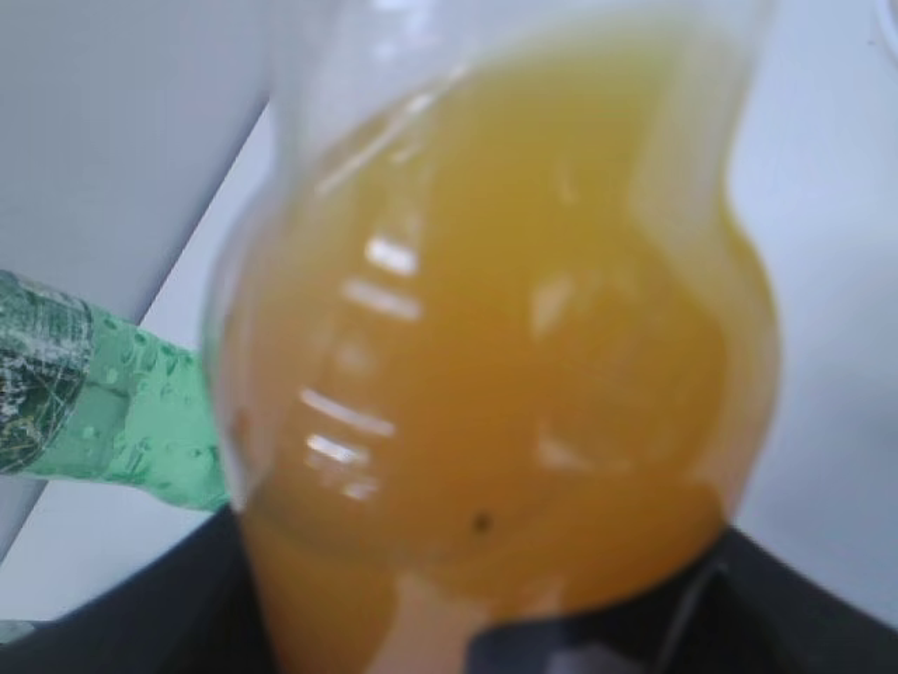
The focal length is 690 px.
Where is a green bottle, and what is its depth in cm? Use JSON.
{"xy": [104, 403], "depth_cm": 22.1}
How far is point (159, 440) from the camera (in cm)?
24.2
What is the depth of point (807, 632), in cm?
6.7
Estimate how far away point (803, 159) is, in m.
0.221
